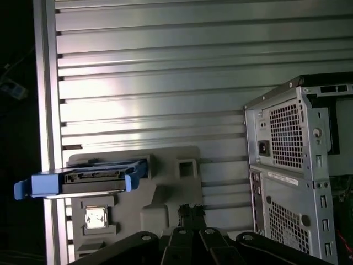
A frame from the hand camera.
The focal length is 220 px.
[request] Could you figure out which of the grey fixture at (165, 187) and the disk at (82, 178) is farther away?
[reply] The grey fixture.
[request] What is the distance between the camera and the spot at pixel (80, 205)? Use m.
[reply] 0.353 m.
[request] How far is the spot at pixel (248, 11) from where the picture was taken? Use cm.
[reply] 38.6 cm.
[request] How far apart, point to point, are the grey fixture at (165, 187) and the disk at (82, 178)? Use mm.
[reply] 172 mm.
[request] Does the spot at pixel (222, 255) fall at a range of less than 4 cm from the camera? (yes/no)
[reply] No.
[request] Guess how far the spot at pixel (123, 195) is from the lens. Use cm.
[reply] 36.2 cm.
